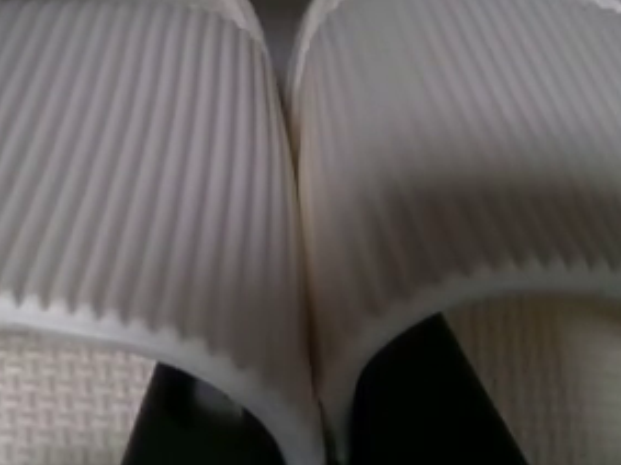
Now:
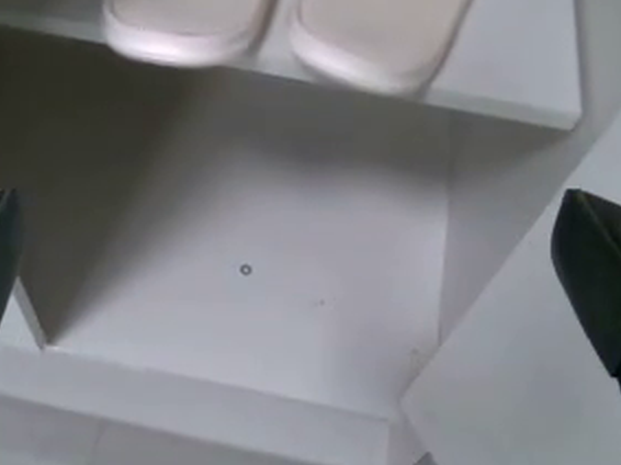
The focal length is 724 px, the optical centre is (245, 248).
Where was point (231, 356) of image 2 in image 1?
out of view
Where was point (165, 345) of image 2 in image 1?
out of view
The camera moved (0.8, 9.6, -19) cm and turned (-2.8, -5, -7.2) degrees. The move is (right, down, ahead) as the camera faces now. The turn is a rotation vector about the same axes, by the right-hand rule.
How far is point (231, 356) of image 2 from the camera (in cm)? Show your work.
Same point in image 1: out of view, so can't triangulate
Estimated depth ≈ 46.0 cm
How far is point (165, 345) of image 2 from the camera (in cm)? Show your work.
Same point in image 1: out of view, so can't triangulate
Estimated depth ≈ 46.7 cm
